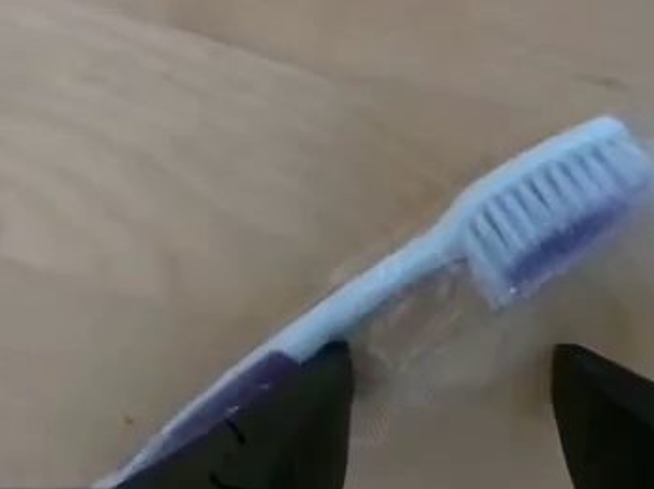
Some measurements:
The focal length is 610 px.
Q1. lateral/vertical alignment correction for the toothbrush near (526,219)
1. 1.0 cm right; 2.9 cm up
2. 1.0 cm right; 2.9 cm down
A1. 1

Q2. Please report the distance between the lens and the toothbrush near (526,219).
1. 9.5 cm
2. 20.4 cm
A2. 1

